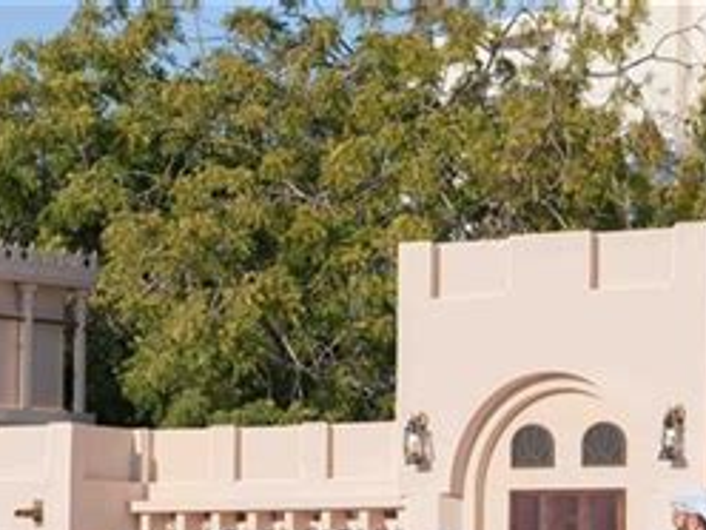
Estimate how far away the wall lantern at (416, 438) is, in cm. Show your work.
Endpoints: (419, 412), (419, 471)
Actual size ≈ 38.2 cm
Size in the image = 471 − 412 = 59 px
Focal length ≈ 3430 px
Depth = focal length × actual size ÷ size in the image = 3430 × 38.2 ÷ 59 = 2220.8 cm
